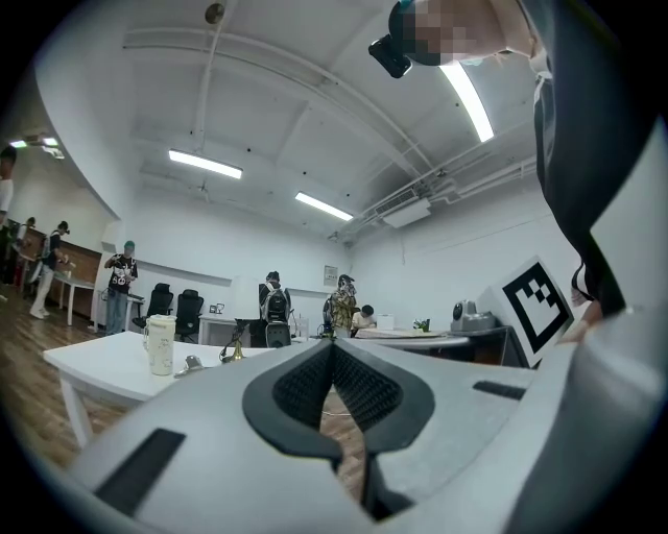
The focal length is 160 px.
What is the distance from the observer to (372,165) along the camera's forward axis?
2.461 meters

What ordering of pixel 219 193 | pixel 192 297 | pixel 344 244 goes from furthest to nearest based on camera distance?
pixel 344 244 → pixel 219 193 → pixel 192 297

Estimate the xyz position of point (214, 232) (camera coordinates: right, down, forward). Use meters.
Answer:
(-2.530, -0.714, 2.834)

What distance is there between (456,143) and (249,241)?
442.1 cm

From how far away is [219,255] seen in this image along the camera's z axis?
2.850m

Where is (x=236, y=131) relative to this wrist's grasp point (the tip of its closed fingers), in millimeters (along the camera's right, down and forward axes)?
(-1499, -2107, 1628)

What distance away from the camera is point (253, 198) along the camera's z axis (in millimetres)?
3163

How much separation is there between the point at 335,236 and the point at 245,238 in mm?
2230

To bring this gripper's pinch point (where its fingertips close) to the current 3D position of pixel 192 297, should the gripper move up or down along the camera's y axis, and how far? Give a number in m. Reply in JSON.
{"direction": "down", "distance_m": 0.542}

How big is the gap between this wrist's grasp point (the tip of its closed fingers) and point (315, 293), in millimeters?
3980

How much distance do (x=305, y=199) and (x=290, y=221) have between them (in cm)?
135.1

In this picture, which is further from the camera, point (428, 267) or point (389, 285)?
point (389, 285)

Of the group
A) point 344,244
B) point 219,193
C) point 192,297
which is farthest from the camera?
point 344,244

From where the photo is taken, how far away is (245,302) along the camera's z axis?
554mm

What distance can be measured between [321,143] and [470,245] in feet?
9.916

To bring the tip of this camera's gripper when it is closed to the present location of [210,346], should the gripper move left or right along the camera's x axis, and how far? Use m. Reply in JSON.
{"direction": "left", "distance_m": 0.714}

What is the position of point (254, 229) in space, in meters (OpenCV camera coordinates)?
(-1.827, -0.820, 3.338)

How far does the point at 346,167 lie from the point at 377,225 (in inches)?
69.97

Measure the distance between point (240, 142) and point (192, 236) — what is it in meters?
2.065

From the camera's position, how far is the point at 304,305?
3.762m

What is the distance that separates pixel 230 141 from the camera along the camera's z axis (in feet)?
6.098

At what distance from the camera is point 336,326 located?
7.606 feet

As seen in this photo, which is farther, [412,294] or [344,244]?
[344,244]

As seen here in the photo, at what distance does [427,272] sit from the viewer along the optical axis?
2.838m

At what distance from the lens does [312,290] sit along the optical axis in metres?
3.942

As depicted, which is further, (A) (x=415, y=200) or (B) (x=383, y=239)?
(B) (x=383, y=239)

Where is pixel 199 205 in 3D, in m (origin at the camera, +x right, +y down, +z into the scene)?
(-2.899, -1.295, 2.677)
